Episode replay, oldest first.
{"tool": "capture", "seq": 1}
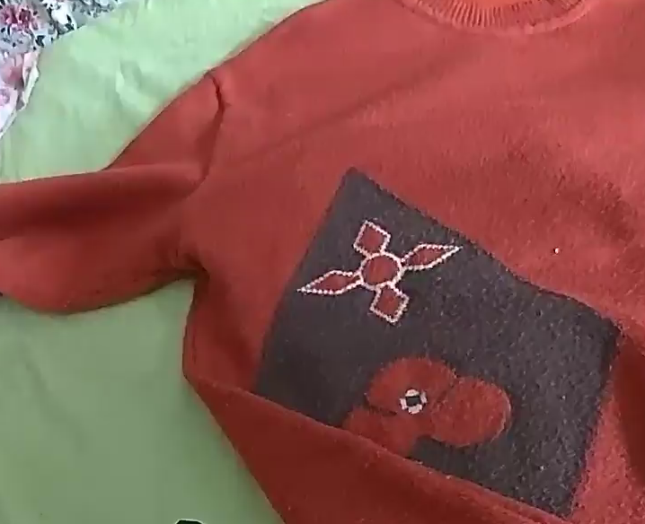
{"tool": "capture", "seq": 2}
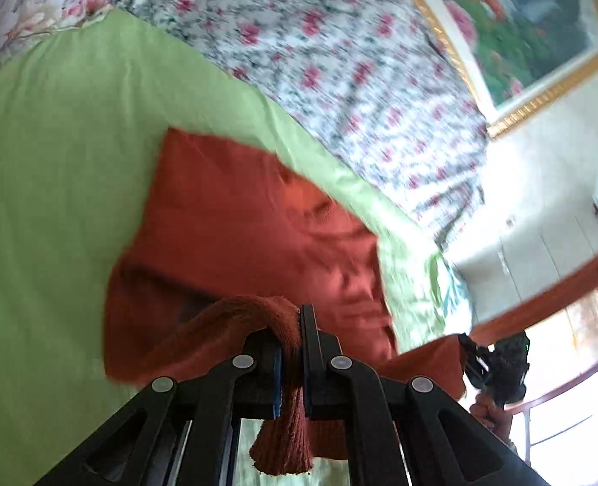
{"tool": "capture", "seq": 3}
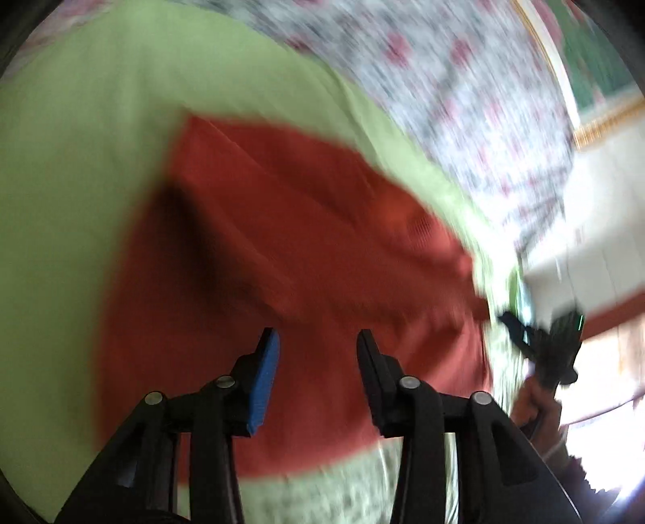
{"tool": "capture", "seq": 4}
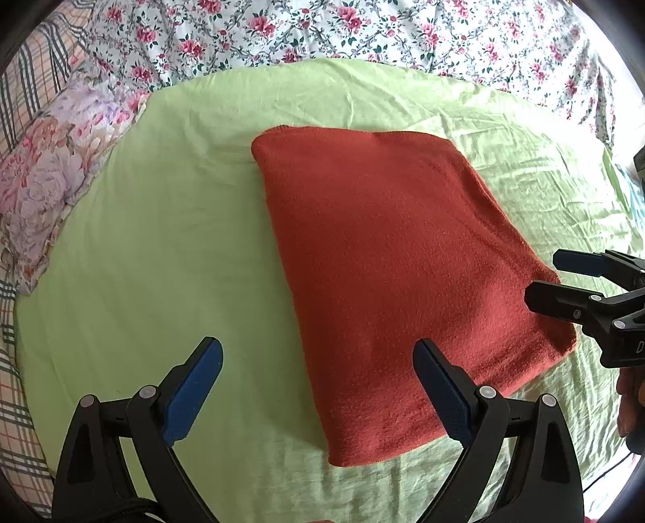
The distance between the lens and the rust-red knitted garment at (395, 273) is 16.4 cm.
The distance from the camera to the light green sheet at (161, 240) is 22.7 cm.
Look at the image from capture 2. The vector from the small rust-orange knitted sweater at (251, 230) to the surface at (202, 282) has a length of 11.1 cm.
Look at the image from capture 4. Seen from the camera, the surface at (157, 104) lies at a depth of 31.5 cm.
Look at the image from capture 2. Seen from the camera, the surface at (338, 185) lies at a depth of 58.1 cm.
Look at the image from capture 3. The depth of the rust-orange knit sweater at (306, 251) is 19.5 cm.
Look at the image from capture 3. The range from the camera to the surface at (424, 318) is 26.0 cm.
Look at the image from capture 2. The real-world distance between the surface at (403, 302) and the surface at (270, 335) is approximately 58.4 cm.
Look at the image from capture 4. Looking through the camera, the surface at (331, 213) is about 18.4 cm away.
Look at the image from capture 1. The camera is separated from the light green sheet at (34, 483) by 26.1 cm.
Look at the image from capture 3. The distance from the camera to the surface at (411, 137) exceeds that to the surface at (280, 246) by 16.3 cm.
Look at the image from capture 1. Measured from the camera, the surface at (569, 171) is 26.7 cm away.
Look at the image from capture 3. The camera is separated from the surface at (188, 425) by 6.4 cm.
